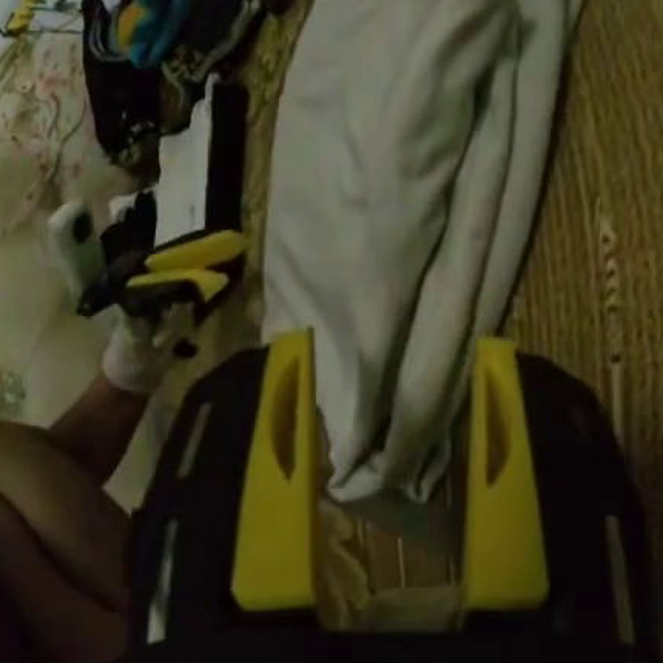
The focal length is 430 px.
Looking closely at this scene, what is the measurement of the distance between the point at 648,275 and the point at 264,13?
2.633ft

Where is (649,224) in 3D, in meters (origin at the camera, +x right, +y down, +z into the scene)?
(0.140, -0.051, 0.156)

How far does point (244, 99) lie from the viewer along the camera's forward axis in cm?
71.8

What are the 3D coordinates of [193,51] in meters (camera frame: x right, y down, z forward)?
(-0.283, -0.534, 0.730)

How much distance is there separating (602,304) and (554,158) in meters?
0.084

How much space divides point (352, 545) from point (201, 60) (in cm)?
87.9

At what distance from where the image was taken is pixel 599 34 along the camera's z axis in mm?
170

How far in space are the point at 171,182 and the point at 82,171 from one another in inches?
20.00

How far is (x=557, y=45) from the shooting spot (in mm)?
184

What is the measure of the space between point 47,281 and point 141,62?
0.668 meters

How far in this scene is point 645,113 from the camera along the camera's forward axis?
0.504ft

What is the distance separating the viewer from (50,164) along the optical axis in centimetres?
110.0

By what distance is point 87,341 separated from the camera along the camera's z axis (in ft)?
3.651

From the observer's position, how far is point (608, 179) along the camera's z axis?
174mm

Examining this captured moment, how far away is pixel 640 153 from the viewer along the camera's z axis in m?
0.158

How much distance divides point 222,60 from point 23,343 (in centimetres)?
85.9

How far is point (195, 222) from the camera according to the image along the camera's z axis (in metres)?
0.729

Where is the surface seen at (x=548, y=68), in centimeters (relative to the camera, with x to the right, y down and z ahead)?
(10.8, -14.1, 18.5)
